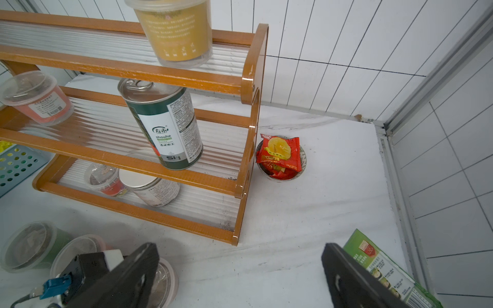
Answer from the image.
<question>Is the target, the can at x=160, y=105, left or right of where the fingers are?</question>
<answer>left</answer>
<question>whats the distance gripper tips -> the snack packet at x=280, y=152
I need it in centimeters.</question>
<answer>33.1</answer>
<question>How far away does the can at x=160, y=105 sit from the point where this was shot? I need it in centimeters.</question>
<answer>18.8</answer>
<question>In camera terms, does the TCP go up or down to point at the can at x=160, y=105?</question>
<answer>up</answer>
